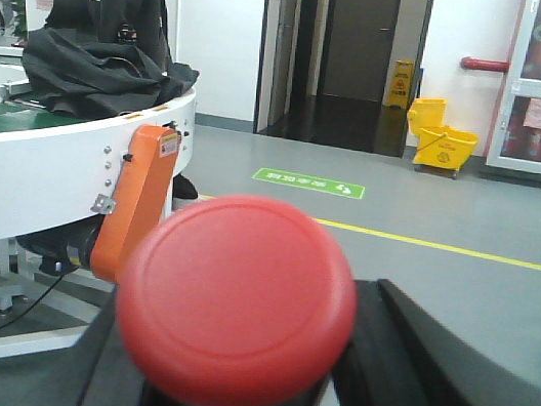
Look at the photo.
Please tell me the depth of the red button seen at column 236, row 297 as seen from the camera. No need to be exact.
=> 3 inches.
What distance separates the surface at column 133, row 396 from the camera? No need to be exact.
=> 3 inches.
Quick one: depth of the surface at column 157, row 45? No need to be exact.
=> 85 inches.
which one is more distant the surface at column 82, row 63 or the surface at column 512, row 93
=> The surface at column 512, row 93.
From where this photo was taken, how far away is the surface at column 295, row 280? No need to be exact.
=> 3 inches.
